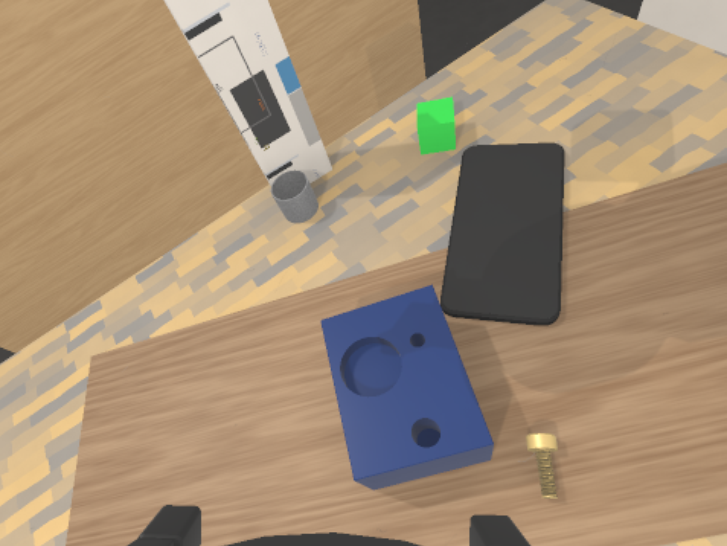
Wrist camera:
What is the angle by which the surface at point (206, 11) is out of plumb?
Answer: 0 degrees.
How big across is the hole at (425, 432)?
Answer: 1.5 cm.
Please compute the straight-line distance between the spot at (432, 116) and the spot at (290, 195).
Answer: 13.6 cm.
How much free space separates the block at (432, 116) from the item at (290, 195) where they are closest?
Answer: 9.7 cm.
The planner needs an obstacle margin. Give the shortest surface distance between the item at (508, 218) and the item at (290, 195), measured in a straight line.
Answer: 11.6 cm.
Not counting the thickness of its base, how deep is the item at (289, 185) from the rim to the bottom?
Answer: 2.8 cm.
